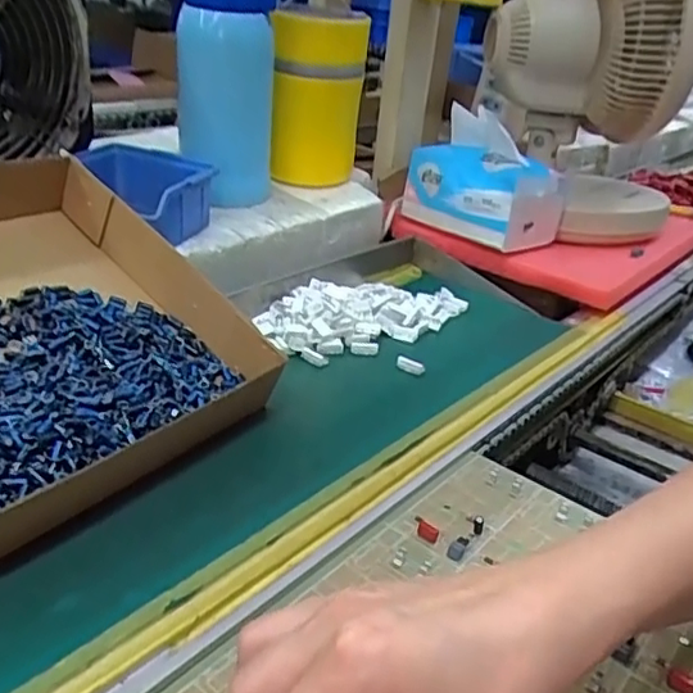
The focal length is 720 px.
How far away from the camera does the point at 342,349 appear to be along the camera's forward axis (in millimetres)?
534

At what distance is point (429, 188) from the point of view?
0.70 meters

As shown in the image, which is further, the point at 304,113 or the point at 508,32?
the point at 508,32

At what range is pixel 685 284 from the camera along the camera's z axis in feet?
2.50

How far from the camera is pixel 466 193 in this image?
2.198 feet

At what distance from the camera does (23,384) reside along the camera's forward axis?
37.7 centimetres

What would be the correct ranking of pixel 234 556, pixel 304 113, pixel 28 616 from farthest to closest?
pixel 304 113, pixel 234 556, pixel 28 616

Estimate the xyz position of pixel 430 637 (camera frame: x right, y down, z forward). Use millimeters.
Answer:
(26, 90, 221)

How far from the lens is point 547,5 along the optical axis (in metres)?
0.70

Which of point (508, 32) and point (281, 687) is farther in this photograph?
point (508, 32)

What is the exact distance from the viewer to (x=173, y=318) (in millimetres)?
478

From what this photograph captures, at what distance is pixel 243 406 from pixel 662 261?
20.03 inches

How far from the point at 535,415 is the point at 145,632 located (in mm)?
323

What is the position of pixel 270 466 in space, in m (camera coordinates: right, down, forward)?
(-0.044, 0.070, 0.419)

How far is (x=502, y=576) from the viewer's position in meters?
0.25

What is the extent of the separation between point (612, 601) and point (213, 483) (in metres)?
0.22

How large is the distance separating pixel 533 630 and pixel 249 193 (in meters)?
0.49

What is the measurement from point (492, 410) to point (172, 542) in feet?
0.78

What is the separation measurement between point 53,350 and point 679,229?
26.08 inches

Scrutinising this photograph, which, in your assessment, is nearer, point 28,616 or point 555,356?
point 28,616

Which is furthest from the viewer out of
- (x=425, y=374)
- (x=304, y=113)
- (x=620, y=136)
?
(x=620, y=136)

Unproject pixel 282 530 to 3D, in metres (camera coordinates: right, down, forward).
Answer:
(-0.032, 0.092, 0.359)

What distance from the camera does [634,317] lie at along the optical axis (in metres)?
0.67
